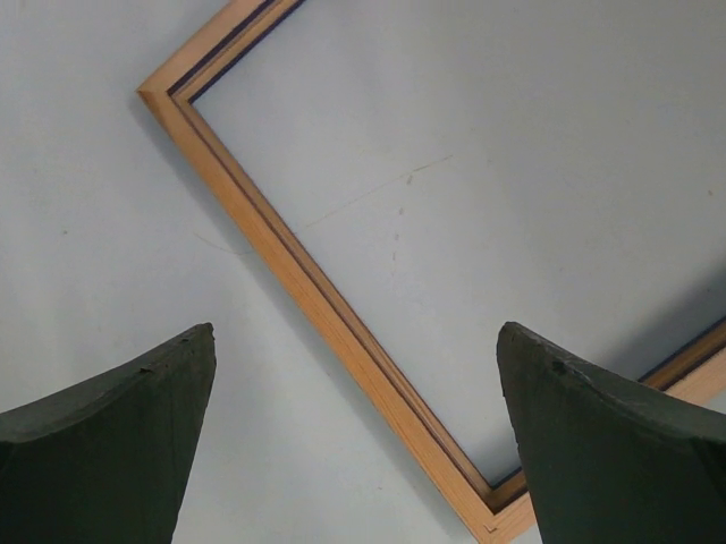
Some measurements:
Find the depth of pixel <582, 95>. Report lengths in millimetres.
Pixel <582, 95> sits about 275 mm away.
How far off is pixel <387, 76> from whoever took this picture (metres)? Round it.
It's about 0.29 m away.
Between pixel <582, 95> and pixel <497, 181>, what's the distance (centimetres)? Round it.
Roughly 7 cm.
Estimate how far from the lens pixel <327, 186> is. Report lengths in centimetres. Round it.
Depth: 29 cm.
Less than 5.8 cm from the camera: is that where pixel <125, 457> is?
No
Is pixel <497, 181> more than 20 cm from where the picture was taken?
Yes
